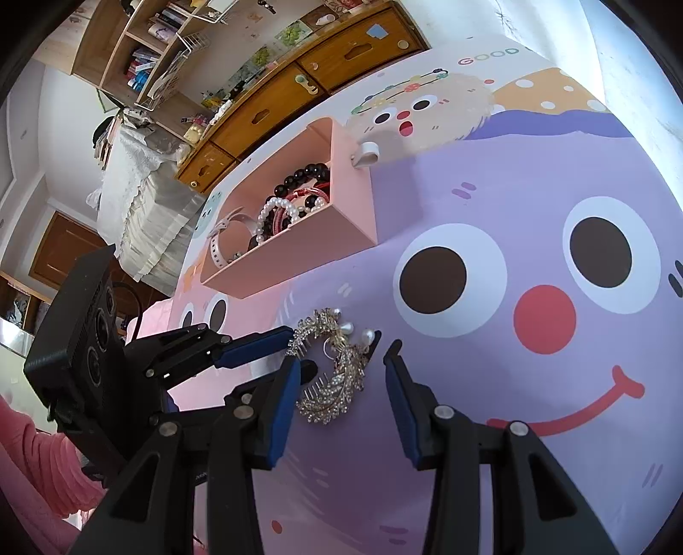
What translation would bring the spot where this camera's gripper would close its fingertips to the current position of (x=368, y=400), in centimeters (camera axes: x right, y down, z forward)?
(1.3, 2.3, 0.9)

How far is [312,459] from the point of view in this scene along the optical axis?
0.473 ft

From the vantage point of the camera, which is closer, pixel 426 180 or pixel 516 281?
pixel 516 281

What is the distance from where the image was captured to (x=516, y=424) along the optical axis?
0.065 m

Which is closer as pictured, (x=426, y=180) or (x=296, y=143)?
(x=426, y=180)

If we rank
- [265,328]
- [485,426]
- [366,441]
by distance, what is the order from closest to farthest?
[485,426] → [366,441] → [265,328]

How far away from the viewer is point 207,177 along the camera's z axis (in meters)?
1.024

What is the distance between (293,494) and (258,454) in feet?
0.403

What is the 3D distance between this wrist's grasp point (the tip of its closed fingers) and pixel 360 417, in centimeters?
3.6

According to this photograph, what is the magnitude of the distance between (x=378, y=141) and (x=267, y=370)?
0.746 ft

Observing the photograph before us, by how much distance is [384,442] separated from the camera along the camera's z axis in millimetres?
123

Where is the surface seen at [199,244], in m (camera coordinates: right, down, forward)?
(-0.269, -0.093, 0.433)

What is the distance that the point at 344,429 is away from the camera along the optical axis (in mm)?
140

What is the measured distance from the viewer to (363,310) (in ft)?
0.530

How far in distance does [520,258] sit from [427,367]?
7.5 cm

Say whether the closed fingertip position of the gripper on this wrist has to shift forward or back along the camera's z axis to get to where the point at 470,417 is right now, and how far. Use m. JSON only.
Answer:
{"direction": "back", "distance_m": 0.027}

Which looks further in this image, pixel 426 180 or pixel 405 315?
pixel 426 180

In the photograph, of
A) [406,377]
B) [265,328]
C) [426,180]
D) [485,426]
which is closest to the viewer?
[485,426]

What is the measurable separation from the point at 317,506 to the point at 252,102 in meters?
1.018

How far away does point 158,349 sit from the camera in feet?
0.507

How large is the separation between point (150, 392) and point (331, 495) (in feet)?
0.434

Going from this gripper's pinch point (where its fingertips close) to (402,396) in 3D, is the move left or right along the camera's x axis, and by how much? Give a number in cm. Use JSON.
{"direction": "right", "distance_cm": 2.1}

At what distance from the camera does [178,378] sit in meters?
0.150

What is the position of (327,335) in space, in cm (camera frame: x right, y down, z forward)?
(-1.0, 2.7, 16.8)

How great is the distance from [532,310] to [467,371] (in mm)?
44

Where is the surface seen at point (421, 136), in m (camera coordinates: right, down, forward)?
(0.067, -0.132, 0.183)

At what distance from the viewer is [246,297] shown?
0.254 meters
